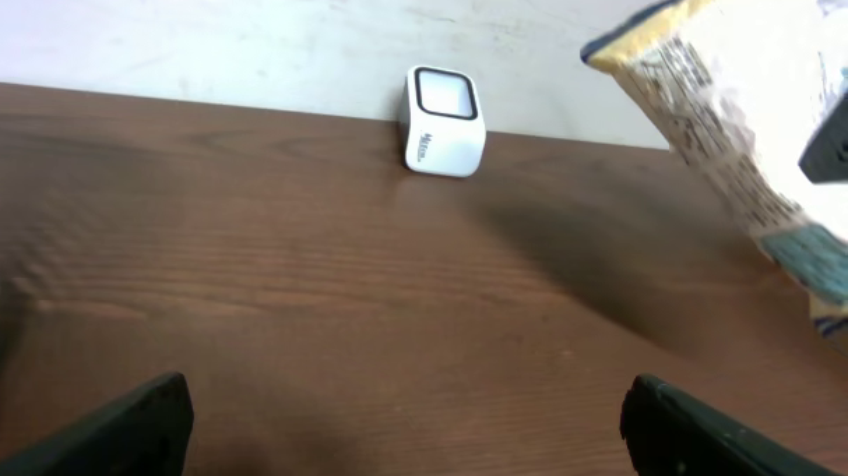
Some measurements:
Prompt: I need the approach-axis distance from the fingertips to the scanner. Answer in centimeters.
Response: 43

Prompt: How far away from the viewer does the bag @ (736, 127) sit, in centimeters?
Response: 22

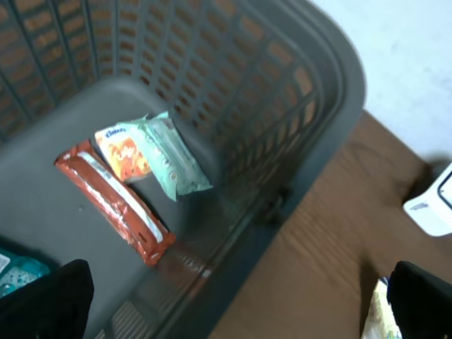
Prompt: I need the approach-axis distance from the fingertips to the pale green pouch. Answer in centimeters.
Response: 29

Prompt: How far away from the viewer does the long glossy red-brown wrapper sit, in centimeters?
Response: 37

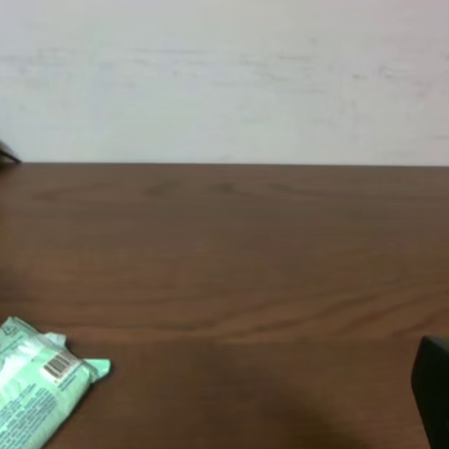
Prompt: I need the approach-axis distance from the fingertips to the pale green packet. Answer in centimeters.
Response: 12

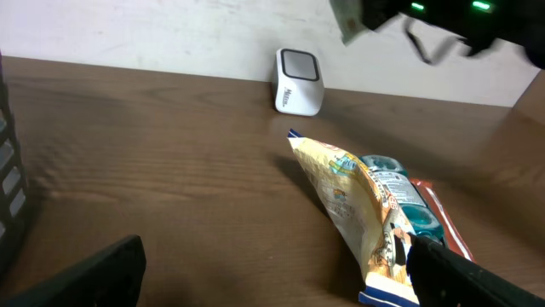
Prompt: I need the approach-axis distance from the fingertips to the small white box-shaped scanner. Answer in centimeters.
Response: 43

